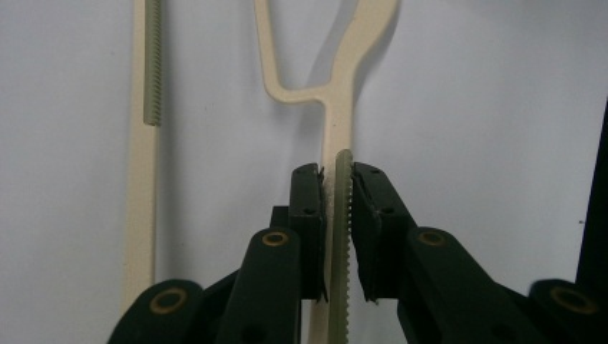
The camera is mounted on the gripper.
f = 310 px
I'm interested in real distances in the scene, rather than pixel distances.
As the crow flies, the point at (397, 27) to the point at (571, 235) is 11.5 cm.
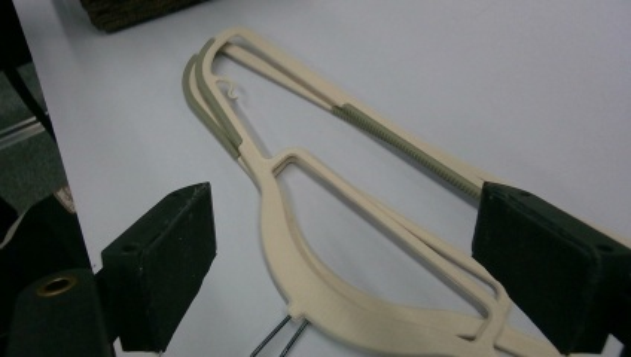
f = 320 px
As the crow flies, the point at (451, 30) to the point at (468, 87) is 7.3 cm.
